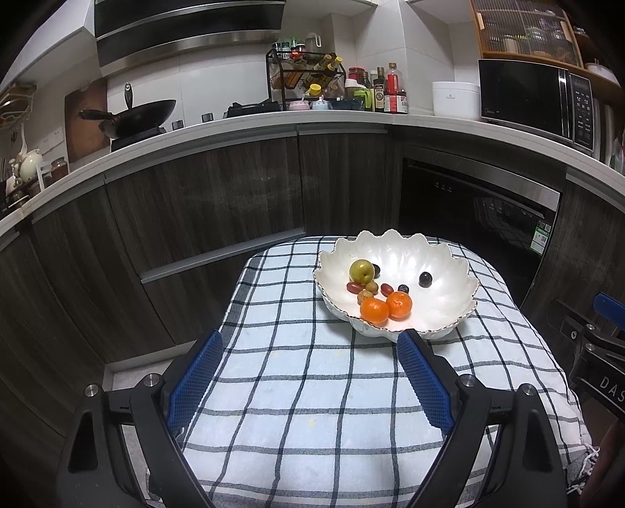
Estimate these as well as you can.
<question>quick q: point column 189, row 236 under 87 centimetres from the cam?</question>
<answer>Yes</answer>
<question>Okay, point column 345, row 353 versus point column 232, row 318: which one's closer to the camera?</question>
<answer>Point column 345, row 353</answer>
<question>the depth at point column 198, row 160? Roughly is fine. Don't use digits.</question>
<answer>Fifty-seven centimetres</answer>
